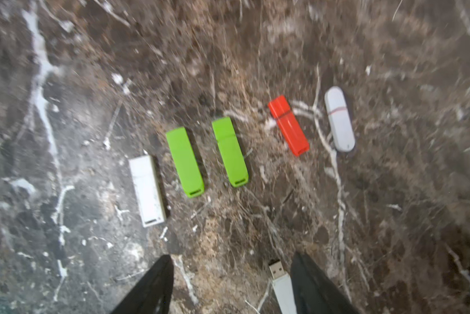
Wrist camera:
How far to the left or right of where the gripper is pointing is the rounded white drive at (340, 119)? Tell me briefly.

That's 10.4 centimeters to the right.

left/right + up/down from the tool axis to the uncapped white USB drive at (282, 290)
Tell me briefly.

I'd say 4.3 centimeters to the right and 9.1 centimeters down.

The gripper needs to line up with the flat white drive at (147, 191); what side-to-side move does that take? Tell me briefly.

About 7.6 centimeters to the left, I think.

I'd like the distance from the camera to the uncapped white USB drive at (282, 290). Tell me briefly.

Somewhere near 17.2 centimeters.

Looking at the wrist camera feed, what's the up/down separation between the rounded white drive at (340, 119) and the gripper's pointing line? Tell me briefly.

Approximately 3.3 centimeters up.

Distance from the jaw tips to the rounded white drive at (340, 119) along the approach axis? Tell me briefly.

That'd be 12.1 centimeters.

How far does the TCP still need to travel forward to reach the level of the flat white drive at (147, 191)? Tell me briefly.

7.1 centimeters more.

